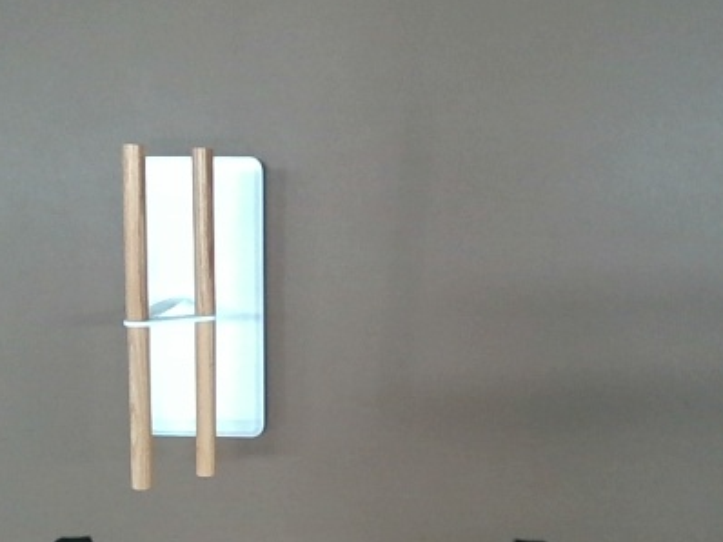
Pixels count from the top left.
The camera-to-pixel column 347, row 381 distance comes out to 61.6 centimetres.
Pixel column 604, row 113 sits 60.6 centimetres from the camera.
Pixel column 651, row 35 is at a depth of 60.3 centimetres.
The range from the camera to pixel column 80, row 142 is 60.2 centimetres.
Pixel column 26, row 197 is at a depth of 60.4 centimetres.
